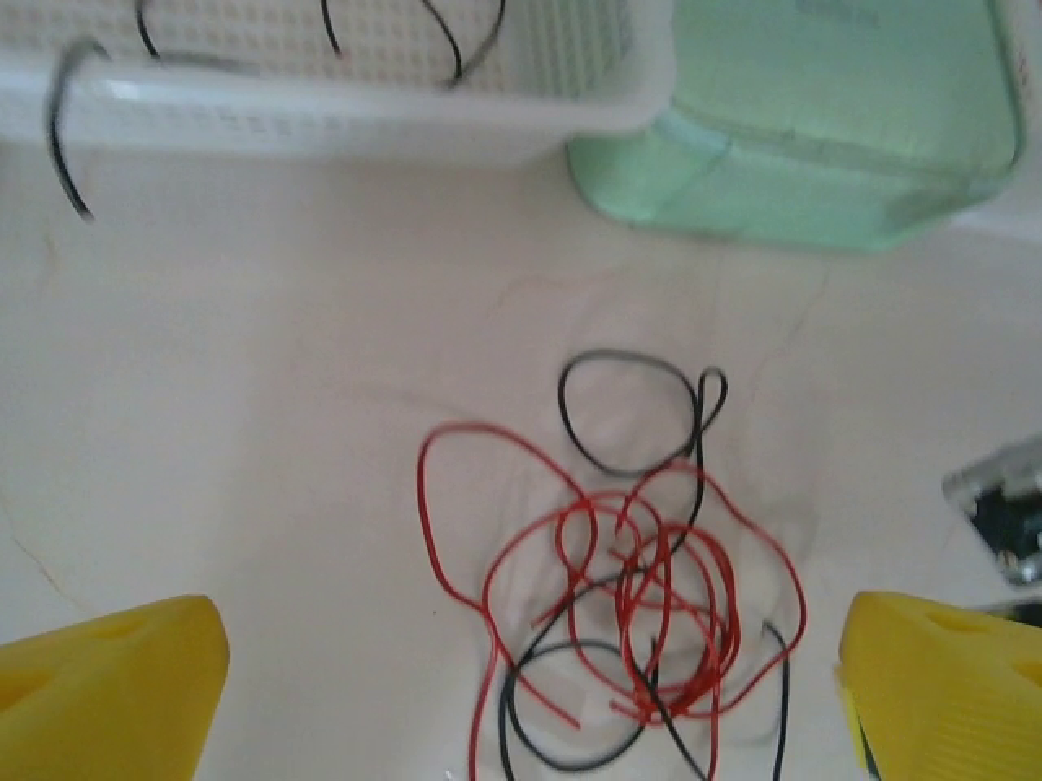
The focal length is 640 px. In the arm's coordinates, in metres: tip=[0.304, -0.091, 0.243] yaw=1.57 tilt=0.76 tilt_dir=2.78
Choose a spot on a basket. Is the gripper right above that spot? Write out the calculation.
Basket: at (328, 106)
Spot straight below the gripper: (383, 577)
Error right in the image ≈ -0.037 m
Error up in the image ≈ 0.170 m
Image right, in the arm's axes = (cos(yaw), sin(yaw)) = (cos(1.57), sin(1.57)) = (0.001, 1.000)
Image up, in the arm's axes = (-sin(yaw), cos(yaw)) = (-1.000, 0.001)
Move = error right × image right + error up × image up = -0.037 × (0.001, 1.000) + 0.170 × (-1.000, 0.001) = (-0.170, -0.037) m
Goal = tip + move = (0.304, -0.091) + (-0.170, -0.037) = (0.134, -0.128) m
Length of the move = √((-0.170)² + (-0.037)²) = 0.174 m
Lined up (within 0.02 m)? 0.174 ≥ 0.02, so no
